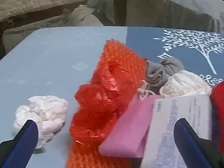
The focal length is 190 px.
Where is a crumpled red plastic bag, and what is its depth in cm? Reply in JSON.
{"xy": [100, 105], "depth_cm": 17.7}
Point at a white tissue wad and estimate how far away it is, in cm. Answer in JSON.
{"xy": [41, 114], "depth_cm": 21.1}
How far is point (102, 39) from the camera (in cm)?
42.9
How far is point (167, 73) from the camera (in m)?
0.231
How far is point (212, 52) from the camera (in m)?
0.364
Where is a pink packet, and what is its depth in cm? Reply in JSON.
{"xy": [127, 130], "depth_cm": 16.9}
